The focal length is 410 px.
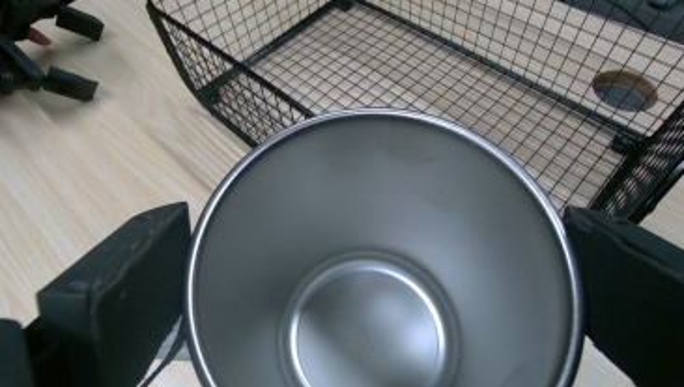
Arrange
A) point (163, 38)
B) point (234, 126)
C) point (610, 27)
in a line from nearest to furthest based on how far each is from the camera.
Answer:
point (163, 38)
point (234, 126)
point (610, 27)

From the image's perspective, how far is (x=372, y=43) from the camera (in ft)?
1.313

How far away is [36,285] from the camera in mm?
289

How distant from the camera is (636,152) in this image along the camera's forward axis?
302 mm

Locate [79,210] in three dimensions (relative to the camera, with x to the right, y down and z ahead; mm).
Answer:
(-211, 13, 321)

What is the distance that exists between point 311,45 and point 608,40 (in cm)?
27.9

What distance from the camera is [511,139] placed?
0.325 metres

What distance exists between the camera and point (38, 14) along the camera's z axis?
0.396m

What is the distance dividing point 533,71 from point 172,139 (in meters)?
0.323

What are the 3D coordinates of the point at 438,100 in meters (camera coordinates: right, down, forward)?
(0.083, -0.081, 0.353)

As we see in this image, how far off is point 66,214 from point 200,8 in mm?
271

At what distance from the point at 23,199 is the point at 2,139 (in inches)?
3.30

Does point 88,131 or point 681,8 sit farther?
point 681,8

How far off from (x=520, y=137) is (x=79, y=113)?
398 millimetres

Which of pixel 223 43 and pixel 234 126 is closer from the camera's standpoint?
pixel 234 126

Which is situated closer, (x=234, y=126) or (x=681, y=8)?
(x=234, y=126)

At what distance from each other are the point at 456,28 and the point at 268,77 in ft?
0.631

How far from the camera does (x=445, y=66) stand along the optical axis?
0.375 m

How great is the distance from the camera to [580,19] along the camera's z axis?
0.397 m

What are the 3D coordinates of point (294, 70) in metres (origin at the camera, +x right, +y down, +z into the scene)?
(-0.046, -0.118, 0.388)

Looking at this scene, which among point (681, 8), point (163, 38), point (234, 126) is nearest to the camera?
point (163, 38)

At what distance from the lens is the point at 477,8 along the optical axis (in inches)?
16.42

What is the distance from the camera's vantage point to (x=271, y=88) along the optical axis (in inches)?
9.18
